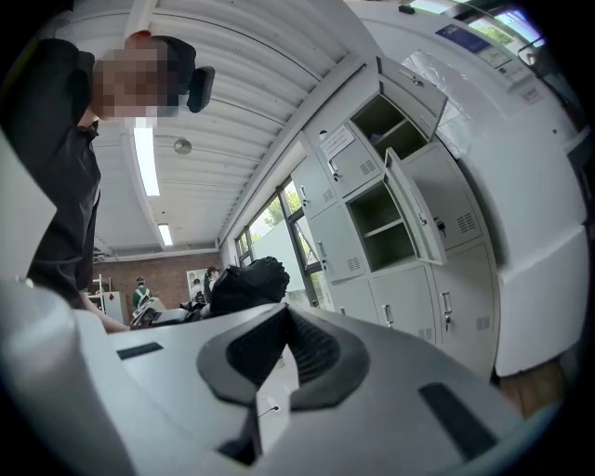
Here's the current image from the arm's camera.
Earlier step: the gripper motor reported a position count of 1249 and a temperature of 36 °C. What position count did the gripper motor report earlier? The gripper motor reported a position count of 1249.
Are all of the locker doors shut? No, some of the locker doors are standing open.
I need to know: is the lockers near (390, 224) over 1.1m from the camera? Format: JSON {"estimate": false}
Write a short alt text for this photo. A fisheye view from a gripper of a room with grey metal lockers, a person in dark clothes and a cap at the left, and other people in the background.
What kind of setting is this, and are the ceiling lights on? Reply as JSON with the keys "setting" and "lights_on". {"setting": "indoor room", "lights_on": true}
